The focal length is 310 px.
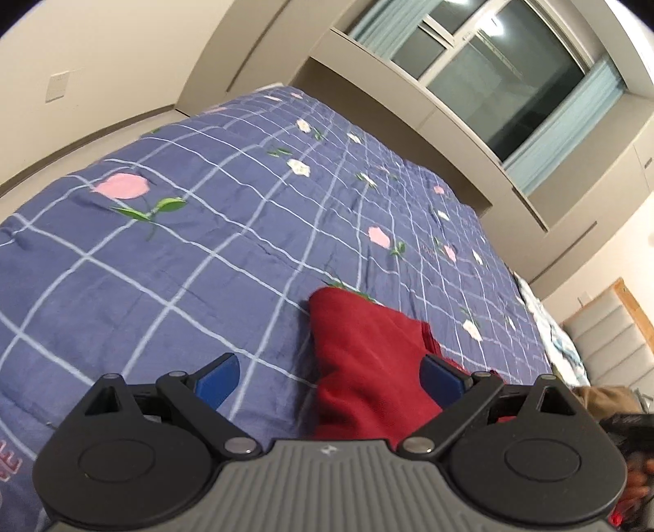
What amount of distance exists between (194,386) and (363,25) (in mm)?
2082

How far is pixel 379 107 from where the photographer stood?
4.742 feet

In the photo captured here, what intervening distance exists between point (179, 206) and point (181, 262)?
0.067 m

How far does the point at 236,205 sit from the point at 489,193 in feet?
5.646

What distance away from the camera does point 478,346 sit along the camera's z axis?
0.443 meters

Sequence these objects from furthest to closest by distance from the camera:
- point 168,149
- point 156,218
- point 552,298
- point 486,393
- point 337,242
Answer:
point 552,298
point 337,242
point 168,149
point 156,218
point 486,393

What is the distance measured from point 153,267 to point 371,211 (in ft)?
1.294

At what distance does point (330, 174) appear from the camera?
507mm

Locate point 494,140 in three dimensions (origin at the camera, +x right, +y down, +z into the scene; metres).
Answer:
(1.352, -1.165, 2.020)

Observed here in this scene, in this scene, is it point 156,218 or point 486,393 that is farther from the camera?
point 156,218

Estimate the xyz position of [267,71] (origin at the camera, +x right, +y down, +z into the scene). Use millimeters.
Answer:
(-320, -1093, 1268)

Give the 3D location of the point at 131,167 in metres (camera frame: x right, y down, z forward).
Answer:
(-0.188, -0.110, 0.227)

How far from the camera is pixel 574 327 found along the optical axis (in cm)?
141.3

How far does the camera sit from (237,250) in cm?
24.9

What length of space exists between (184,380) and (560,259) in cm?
243.0

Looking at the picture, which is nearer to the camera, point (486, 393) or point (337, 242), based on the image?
point (486, 393)

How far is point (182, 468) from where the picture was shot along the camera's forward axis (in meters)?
0.048

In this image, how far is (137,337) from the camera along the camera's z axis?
0.480 ft

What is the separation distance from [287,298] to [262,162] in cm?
22.6

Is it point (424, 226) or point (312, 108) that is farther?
point (312, 108)

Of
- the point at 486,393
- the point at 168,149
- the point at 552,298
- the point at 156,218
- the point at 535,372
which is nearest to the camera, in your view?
the point at 486,393

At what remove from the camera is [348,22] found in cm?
131.0

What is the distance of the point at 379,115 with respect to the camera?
1473 mm
